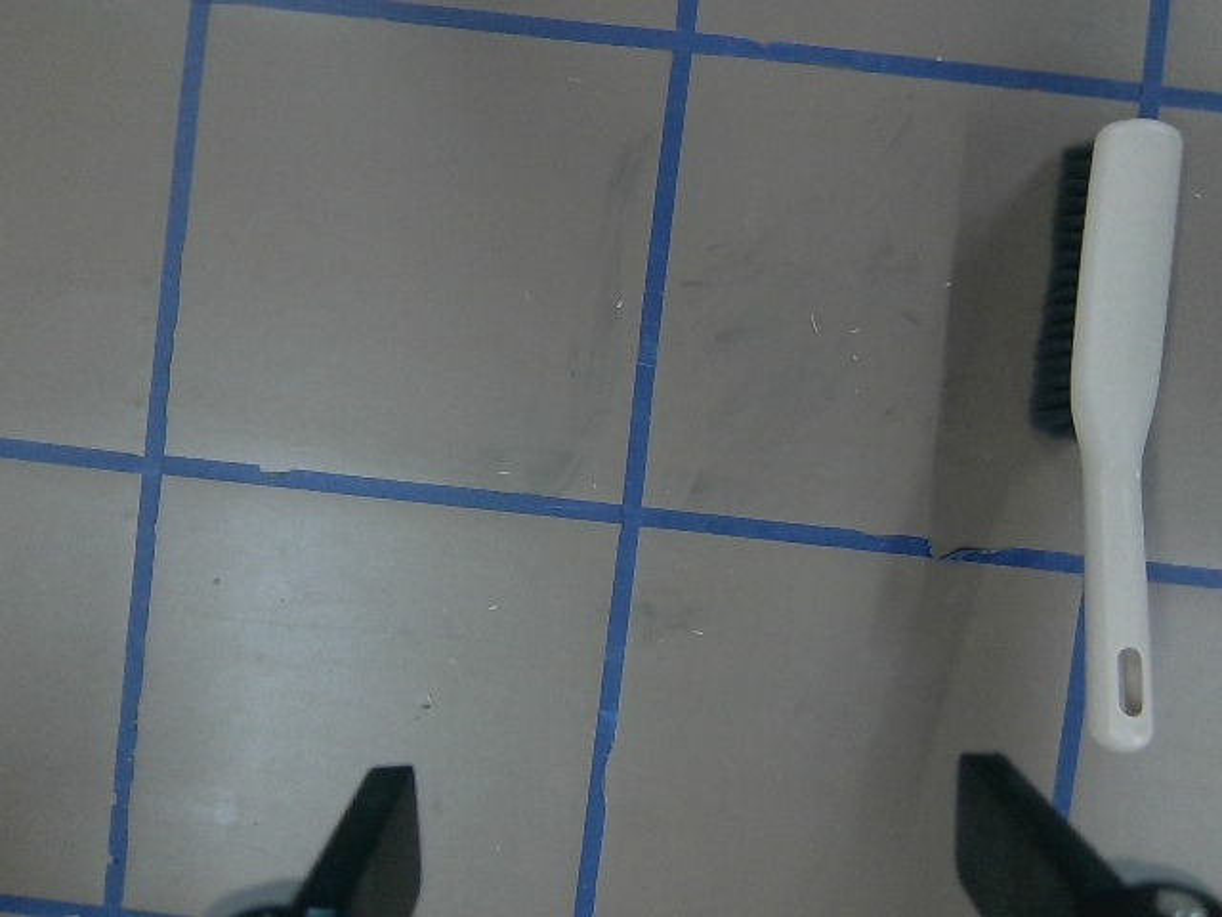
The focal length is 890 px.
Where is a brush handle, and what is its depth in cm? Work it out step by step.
Pixel: (1135, 163)
Edges: (1102, 743), (1133, 121)
Size in pixels = √((1133 − 1102)² + (743 − 121)²) = 623 px
Real size ≈ 27.1 cm
Depth = focal length × real size ÷ size in pixels = 890 × 27.1 ÷ 623 = 38.7 cm
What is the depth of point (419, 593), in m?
0.453
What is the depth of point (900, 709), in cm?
45.4
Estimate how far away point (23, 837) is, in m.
0.459
